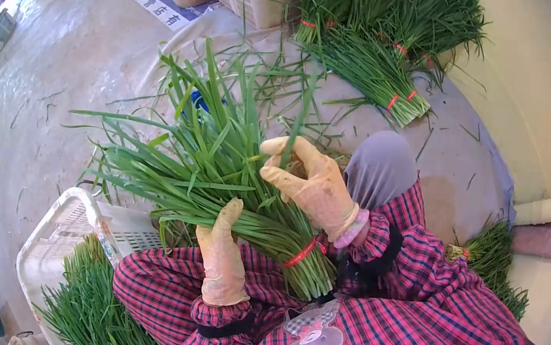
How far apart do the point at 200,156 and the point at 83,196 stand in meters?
0.344

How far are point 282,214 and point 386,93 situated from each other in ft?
2.224

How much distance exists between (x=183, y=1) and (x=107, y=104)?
66.0 cm

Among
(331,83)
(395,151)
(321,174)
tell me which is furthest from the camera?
(331,83)

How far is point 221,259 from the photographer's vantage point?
0.266 m

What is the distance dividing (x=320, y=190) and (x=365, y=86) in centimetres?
70.9

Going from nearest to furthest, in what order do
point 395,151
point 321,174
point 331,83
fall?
1. point 321,174
2. point 395,151
3. point 331,83

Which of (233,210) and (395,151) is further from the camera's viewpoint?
(395,151)

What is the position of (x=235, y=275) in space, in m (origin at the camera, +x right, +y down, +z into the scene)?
(-0.048, 0.132, 0.278)

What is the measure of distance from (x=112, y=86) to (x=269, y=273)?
1.042 metres

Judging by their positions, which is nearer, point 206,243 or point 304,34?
point 206,243

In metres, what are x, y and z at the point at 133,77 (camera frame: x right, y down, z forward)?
(-0.617, -0.432, 0.850)

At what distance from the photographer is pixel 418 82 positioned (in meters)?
0.869

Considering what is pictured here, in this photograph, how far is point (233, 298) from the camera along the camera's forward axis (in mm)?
269

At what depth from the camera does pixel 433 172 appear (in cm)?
77.8

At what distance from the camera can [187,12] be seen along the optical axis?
38.17 inches

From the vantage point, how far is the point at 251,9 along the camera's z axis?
2.498 ft

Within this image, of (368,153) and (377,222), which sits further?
(368,153)

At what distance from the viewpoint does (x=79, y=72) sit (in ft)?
2.844

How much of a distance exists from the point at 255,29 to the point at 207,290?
1023 millimetres

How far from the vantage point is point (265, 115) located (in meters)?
0.783

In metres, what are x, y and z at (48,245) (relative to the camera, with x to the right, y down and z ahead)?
(-0.667, 0.222, 0.431)

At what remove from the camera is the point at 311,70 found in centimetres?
83.9
